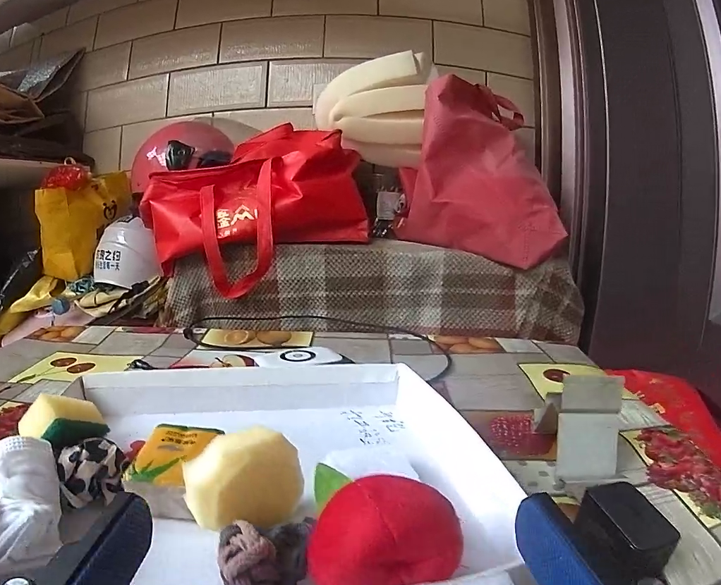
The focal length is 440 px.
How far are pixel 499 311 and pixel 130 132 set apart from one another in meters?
1.007

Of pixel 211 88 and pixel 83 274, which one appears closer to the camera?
pixel 83 274

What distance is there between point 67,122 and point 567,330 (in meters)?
1.283

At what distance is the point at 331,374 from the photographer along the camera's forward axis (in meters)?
0.363

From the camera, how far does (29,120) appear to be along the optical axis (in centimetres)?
79.1

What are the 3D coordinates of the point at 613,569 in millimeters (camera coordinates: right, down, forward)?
(50, 49, 60)

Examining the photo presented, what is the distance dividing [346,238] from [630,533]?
0.634m

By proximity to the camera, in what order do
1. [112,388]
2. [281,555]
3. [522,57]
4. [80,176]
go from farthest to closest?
[522,57], [80,176], [112,388], [281,555]

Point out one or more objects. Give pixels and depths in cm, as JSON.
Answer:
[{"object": "yellow sponge", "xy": [64, 419], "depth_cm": 21.8}, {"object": "rolled white sock", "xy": [25, 505], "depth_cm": 15.6}, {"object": "knotted grey-brown cloth", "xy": [258, 561], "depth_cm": 15.3}, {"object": "red plush apple", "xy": [385, 536], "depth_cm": 14.8}, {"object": "yellow tissue pack", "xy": [173, 452], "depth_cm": 23.6}, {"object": "pale yellow foam block", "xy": [244, 476], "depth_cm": 19.3}]

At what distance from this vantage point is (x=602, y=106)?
65.0 centimetres

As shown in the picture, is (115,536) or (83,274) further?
(83,274)

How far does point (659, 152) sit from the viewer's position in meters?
0.630

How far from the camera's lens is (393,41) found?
3.175 ft

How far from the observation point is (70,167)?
0.783 meters

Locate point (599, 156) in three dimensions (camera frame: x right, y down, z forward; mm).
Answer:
(428, -262, 679)

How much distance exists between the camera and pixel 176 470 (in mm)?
219

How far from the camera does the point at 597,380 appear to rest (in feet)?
0.947

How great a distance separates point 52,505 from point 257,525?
118 mm
